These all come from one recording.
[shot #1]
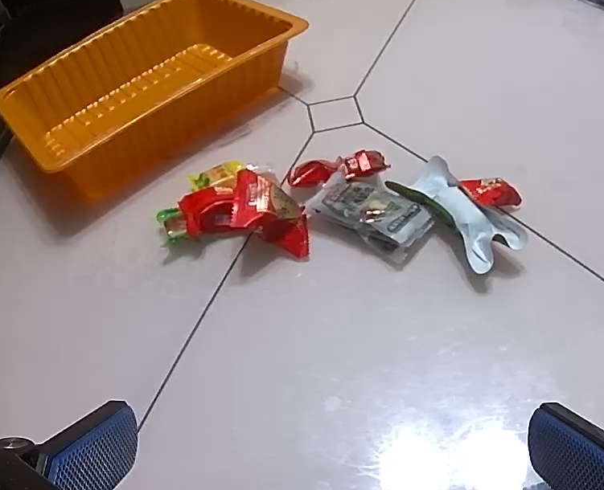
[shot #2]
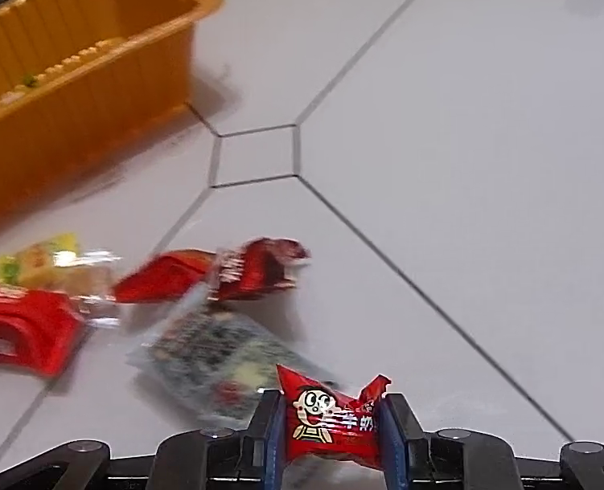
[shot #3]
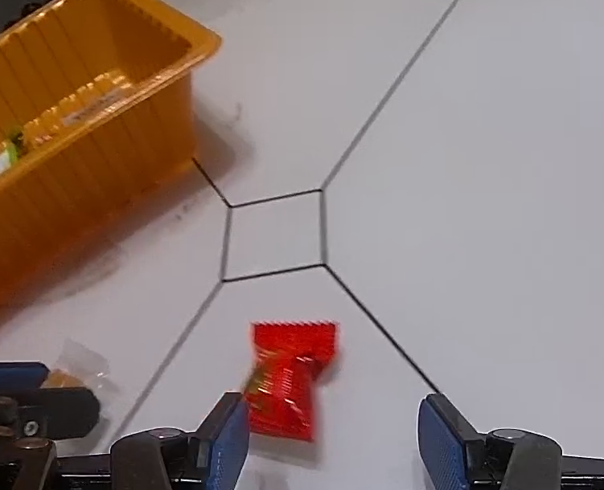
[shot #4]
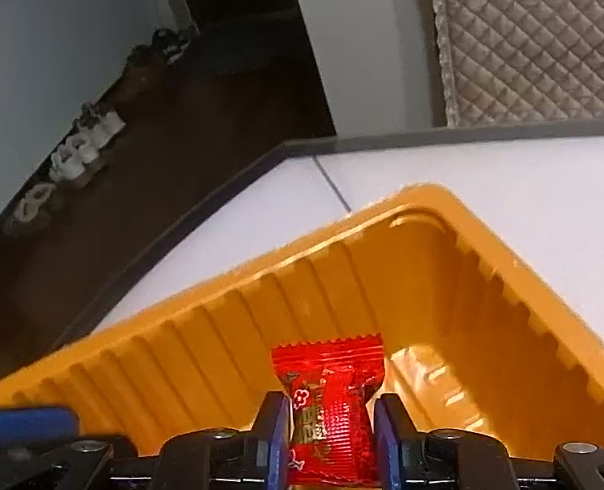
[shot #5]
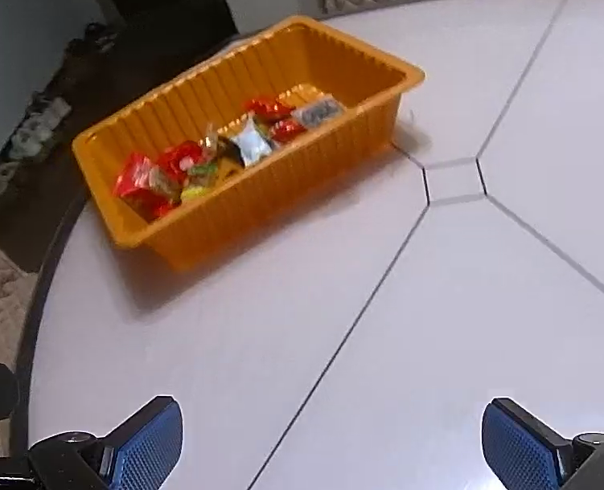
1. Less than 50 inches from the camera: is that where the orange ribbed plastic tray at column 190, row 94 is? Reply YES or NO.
YES
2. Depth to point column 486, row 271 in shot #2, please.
approximately 9.5 inches
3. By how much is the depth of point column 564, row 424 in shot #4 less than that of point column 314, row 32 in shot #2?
9.1 inches
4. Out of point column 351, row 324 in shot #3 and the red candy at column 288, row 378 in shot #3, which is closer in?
the red candy at column 288, row 378 in shot #3
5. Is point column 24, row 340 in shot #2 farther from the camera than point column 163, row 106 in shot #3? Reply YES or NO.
NO
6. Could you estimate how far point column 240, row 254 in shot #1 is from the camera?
approximately 17.6 inches
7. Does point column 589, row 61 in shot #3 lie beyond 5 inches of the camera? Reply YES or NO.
YES
